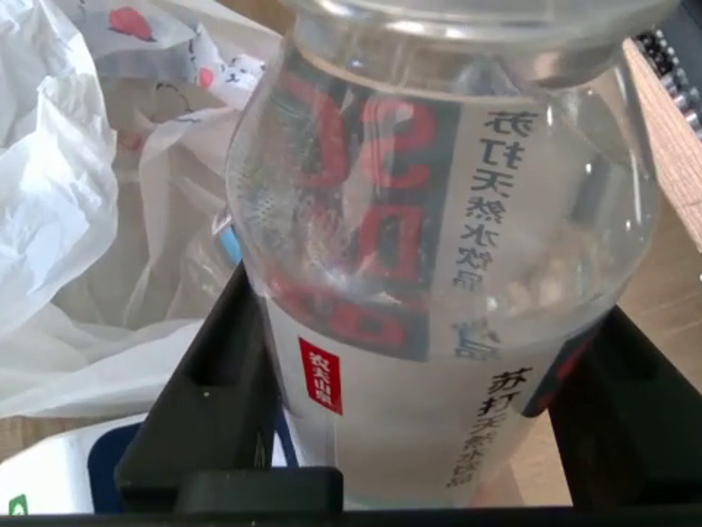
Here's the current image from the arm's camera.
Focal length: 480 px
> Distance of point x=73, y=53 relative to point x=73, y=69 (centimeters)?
0.9 cm
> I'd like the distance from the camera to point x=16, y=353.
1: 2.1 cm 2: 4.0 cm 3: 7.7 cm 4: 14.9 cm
4
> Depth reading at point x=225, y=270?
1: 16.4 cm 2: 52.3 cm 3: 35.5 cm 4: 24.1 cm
4
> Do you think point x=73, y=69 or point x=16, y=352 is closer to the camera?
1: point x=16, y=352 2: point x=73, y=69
1
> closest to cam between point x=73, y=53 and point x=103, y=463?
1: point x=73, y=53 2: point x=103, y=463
2
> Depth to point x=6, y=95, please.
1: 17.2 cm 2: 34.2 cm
1
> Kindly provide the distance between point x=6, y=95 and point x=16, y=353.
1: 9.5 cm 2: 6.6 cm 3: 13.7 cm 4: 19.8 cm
1
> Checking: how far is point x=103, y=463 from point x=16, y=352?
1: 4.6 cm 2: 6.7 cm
1
